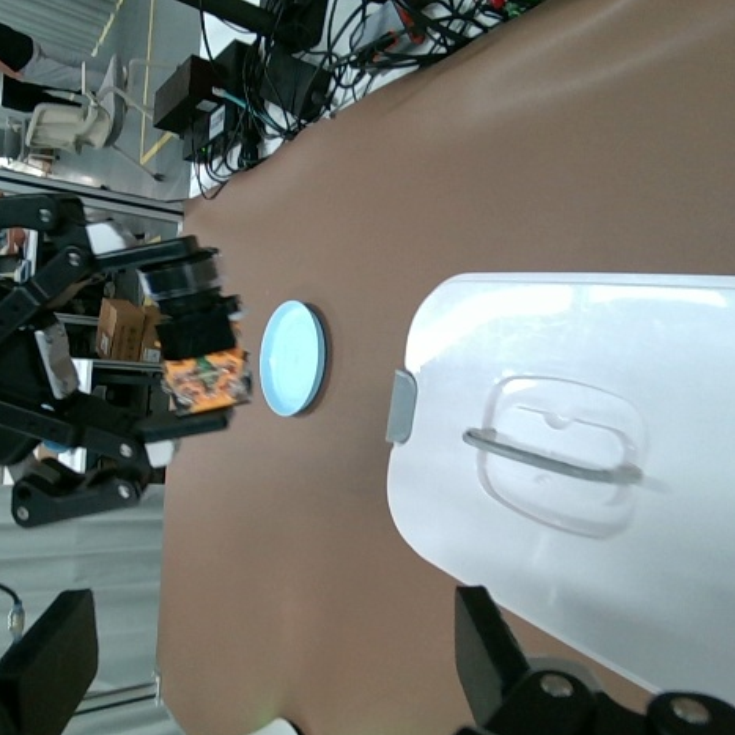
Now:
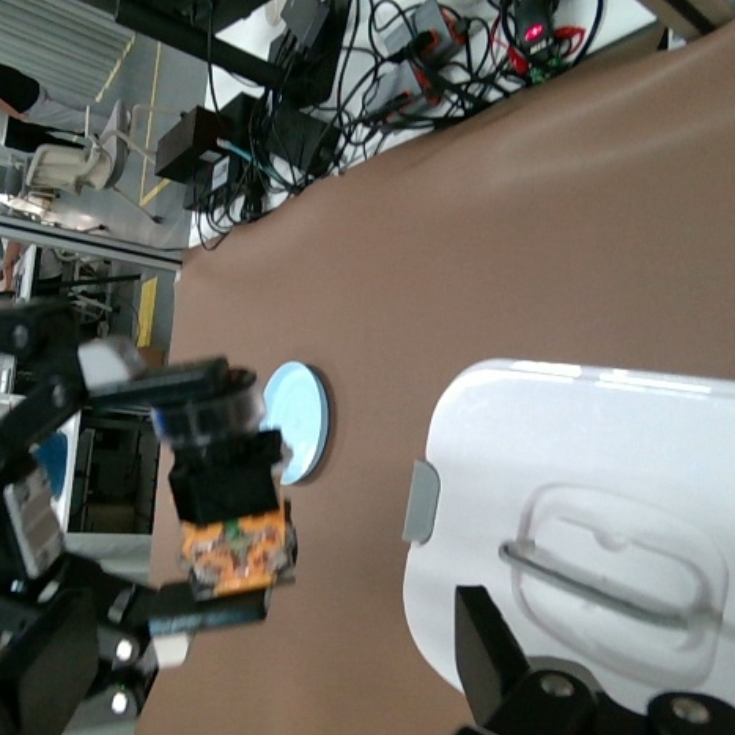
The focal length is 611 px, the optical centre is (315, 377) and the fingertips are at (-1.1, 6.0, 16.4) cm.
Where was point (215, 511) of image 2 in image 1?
[189, 349]
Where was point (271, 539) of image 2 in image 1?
[231, 371]
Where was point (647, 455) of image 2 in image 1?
[588, 344]
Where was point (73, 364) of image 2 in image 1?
[83, 238]
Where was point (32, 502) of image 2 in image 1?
[55, 346]
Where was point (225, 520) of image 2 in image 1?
[197, 356]
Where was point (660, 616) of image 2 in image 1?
[592, 472]
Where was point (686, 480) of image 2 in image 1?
[619, 362]
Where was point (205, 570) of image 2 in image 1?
[183, 394]
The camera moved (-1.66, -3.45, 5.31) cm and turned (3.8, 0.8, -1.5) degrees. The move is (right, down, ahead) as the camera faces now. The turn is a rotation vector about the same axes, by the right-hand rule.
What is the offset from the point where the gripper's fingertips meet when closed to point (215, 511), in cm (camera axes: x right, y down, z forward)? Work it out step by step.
Same point in image 1: (189, 349)
Lens distortion: small
With the camera's turn undone = (189, 349) rotated by (-3.8, -0.8, 1.5) degrees = (180, 386)
Shift in y = 386 − 511 = -125 px
Pixels from centre = 386 − 377 = 9 px
Depth = (focal length × move down − pixels from centre × move ahead) ÷ shift = (611 × (-3.45) − 9 × 5.31) ÷ (-125) = (-2107.95 − 47.79) ÷ (-125) = -2155.74 ÷ (-125) = 17.2 cm
Right of the camera = (x − centre x) × depth ÷ focal length = (215 − 315) × 17.2 ÷ 611 = -2.8 cm
Down from the camera = (y − centre y) × depth ÷ focal length = (511 − 377) × 17.2 ÷ 611 = 3.8 cm
Offset = (right, down, depth) − fingertips = (-2.8, 3.8, 17.2) − (-1.1, 6.0, 16.4) = (-1.7, -2.2, 0.8) cm
Is that point where the fingertips would close? no
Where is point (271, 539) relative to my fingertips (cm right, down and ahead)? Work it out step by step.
Same point in image 1: (231, 371)
Lens distortion: small
With the camera's turn undone = (231, 371) rotated by (-3.8, -0.8, 1.5) degrees = (222, 409)
Shift in y = 409 − 539 = -130 px
Pixels from centre = 409 − 377 = 32 px
Depth = (focal length × move down − pixels from centre × move ahead) ÷ shift = (611 × (-3.45) − 32 × 5.31) ÷ (-130) = (-2107.95 − 169.92) ÷ (-130) = -2277.87 ÷ (-130) = 17.5 cm
Right of the camera = (x − centre x) × depth ÷ focal length = (271 − 315) × 17.5 ÷ 611 = -1.3 cm
Down from the camera = (y − centre y) × depth ÷ focal length = (539 − 377) × 17.5 ÷ 611 = 4.6 cm
Offset = (right, down, depth) − fingertips = (-1.3, 4.6, 17.5) − (-1.1, 6.0, 16.4) = (-0.2, -1.4, 1.1) cm
Is that point where the fingertips would close? maybe
